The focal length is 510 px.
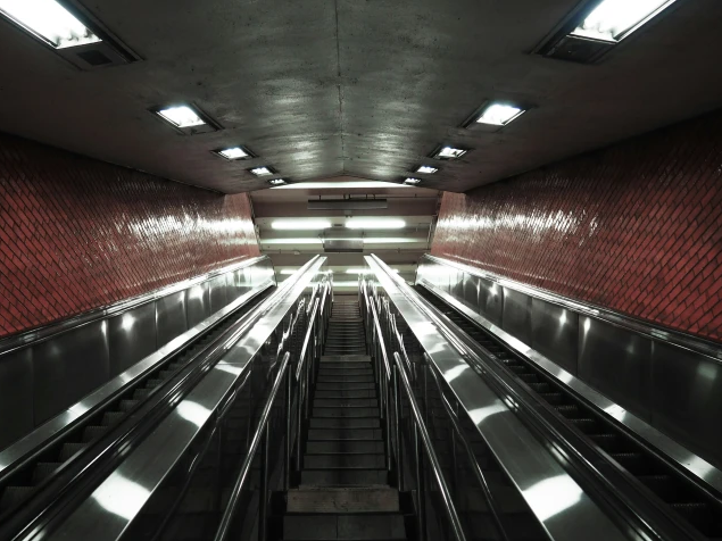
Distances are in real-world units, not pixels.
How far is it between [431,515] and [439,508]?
11.9 inches

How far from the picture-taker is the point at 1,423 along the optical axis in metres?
3.10

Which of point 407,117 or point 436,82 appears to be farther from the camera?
point 407,117

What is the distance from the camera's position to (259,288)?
11.0 m

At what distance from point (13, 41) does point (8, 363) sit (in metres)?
1.96

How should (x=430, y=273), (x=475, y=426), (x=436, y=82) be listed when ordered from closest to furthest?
(x=475, y=426) < (x=436, y=82) < (x=430, y=273)

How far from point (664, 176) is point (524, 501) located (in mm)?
3813

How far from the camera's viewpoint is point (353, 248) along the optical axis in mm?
14328

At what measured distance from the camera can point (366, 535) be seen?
3.02m

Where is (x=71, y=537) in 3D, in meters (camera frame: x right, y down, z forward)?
(-0.55, 0.51, 0.97)

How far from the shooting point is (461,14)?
101 inches

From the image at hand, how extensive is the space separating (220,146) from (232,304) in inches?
137

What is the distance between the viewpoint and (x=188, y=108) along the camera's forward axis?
12.8 feet

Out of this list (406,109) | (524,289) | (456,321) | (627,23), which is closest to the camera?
(627,23)

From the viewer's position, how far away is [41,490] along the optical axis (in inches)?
47.0

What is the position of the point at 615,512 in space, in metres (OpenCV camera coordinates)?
(0.53, 0.51, 1.11)

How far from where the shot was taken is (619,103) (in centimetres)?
367

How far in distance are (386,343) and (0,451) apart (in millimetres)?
3196

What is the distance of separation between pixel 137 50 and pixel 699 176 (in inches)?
150

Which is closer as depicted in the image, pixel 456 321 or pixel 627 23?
pixel 627 23

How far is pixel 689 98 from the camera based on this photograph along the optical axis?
11.1 feet

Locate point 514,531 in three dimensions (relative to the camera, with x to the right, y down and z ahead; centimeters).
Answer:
(35, 60, 121)

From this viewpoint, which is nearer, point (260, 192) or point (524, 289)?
point (524, 289)
